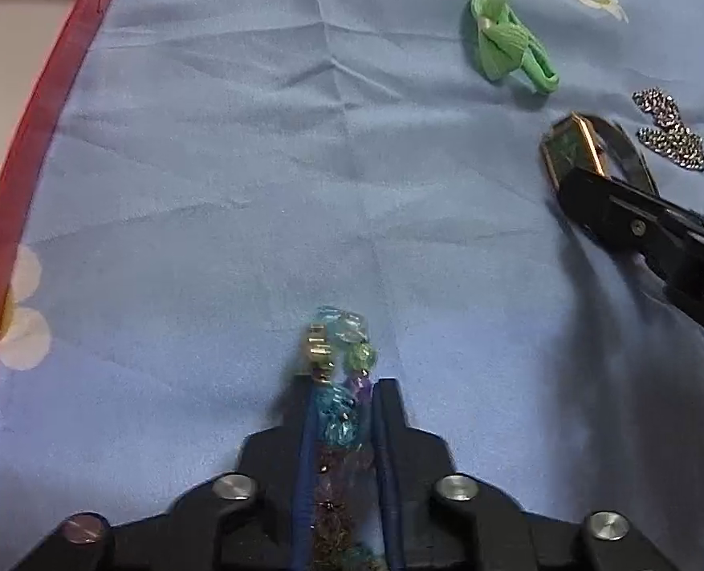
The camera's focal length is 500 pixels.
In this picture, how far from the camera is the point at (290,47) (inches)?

The depth is 6.2 inches.

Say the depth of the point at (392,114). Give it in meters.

I'd estimate 0.163 meters.

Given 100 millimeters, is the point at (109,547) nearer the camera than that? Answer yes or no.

yes

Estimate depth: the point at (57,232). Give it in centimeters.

About 11.7 centimeters.

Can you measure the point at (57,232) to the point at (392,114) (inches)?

~4.5 inches

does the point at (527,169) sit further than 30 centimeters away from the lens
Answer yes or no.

no

